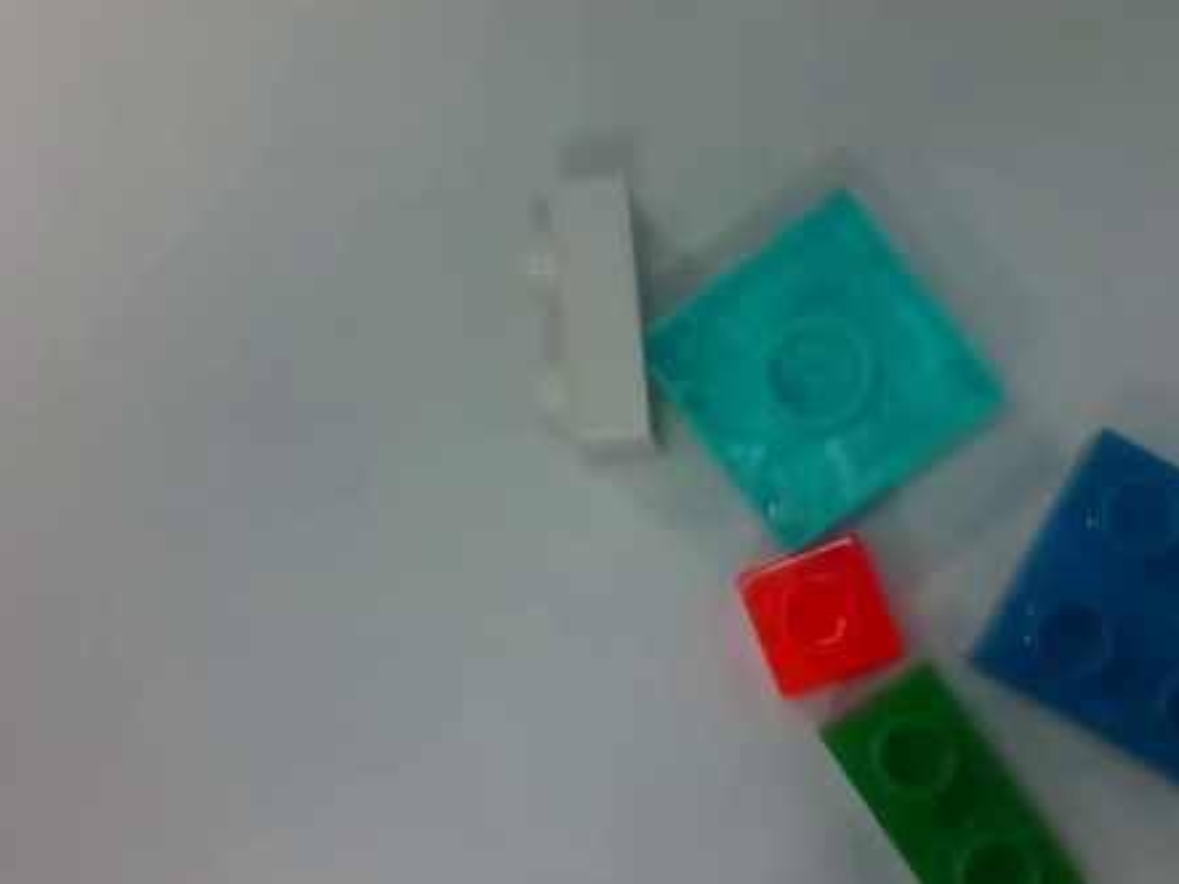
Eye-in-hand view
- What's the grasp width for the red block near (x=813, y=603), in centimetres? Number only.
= 1.5
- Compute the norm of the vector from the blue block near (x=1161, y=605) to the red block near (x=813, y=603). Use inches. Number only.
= 1.6
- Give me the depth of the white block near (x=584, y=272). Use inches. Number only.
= 7.5
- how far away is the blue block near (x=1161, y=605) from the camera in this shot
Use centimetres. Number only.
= 18.5
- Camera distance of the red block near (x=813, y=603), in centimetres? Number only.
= 18.9
